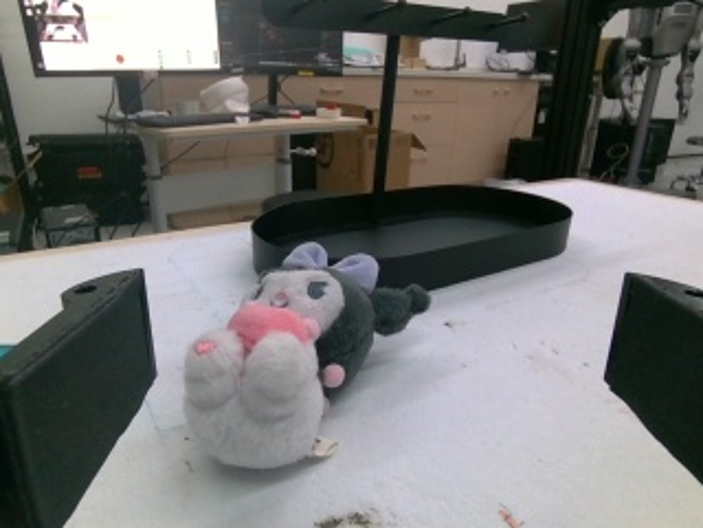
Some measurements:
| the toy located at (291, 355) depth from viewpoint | 6.0 inches. |
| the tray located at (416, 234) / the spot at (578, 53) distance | 49.0 inches. |
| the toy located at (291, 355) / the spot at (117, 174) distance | 104.5 inches. |
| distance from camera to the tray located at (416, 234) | 17.6 inches. |
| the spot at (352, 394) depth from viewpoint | 8.6 inches. |
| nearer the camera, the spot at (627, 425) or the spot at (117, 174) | The spot at (627, 425). |
